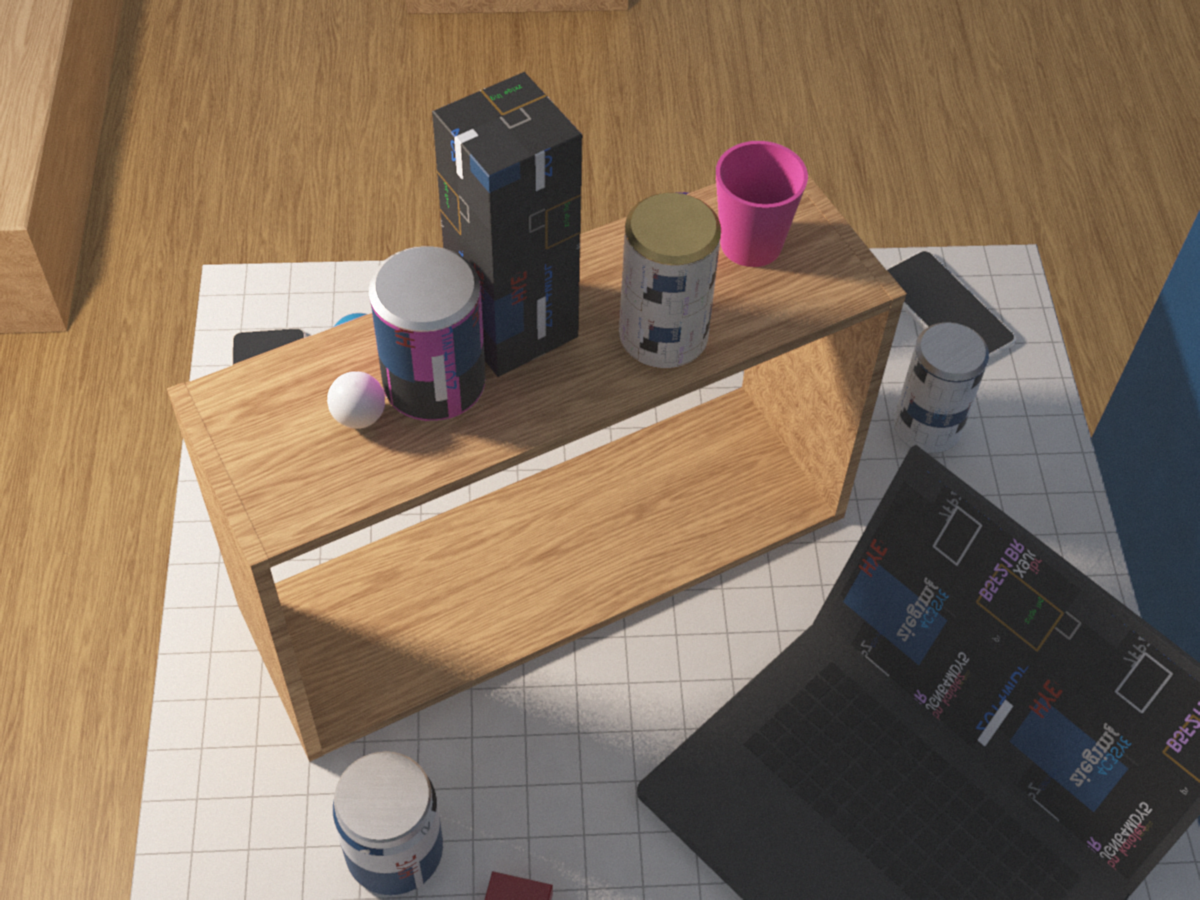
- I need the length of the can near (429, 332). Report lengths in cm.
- 12.4 centimetres
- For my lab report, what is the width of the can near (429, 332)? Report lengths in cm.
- 7.1 centimetres
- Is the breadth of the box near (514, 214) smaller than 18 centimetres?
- yes
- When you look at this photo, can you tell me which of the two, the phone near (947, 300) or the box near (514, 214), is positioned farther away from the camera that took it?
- the phone
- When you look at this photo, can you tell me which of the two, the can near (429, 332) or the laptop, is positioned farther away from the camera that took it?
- the laptop
